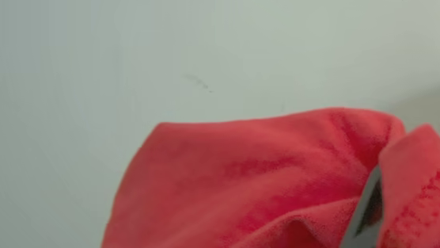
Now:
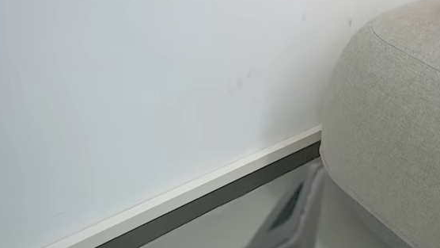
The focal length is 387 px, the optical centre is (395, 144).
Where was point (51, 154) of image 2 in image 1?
out of view
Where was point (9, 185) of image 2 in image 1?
out of view
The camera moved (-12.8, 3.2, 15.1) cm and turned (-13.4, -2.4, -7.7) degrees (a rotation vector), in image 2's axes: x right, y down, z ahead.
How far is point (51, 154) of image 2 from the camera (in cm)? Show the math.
Match in image 1: out of view, so can't triangulate
Depth: about 39.6 cm
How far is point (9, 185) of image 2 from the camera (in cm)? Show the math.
Match in image 1: out of view, so can't triangulate
Depth: about 37.8 cm
